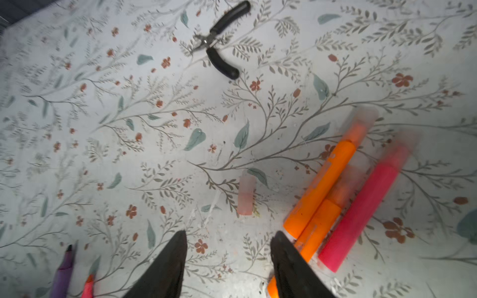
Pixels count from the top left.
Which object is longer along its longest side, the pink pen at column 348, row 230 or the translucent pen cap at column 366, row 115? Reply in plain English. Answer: Between the pink pen at column 348, row 230 and the translucent pen cap at column 366, row 115, the physically larger object is the pink pen.
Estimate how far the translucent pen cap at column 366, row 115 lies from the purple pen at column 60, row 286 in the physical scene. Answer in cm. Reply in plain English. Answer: The Euclidean distance from the purple pen at column 60, row 286 to the translucent pen cap at column 366, row 115 measures 40.1 cm.
